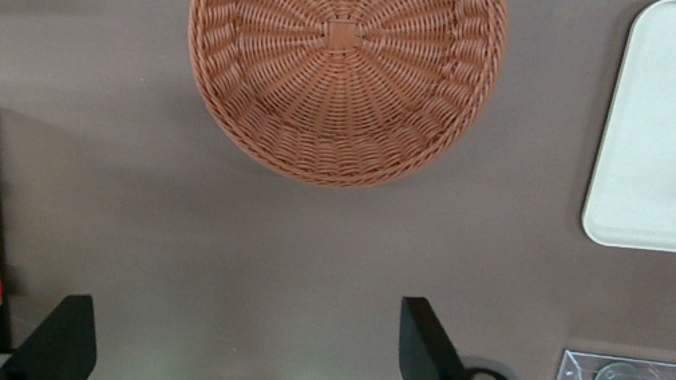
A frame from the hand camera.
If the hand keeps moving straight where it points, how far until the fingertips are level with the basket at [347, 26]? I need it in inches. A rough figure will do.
Ignoring sideways offset, the basket at [347, 26] is ahead of the fingertips along the tool axis by 15 inches.
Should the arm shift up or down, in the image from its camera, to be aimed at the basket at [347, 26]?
Pointing the TCP at the basket at [347, 26] means moving it in the image up.
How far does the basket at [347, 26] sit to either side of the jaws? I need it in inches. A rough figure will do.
With respect to the gripper tips, the lateral displacement of the basket at [347, 26] is 3 inches right.
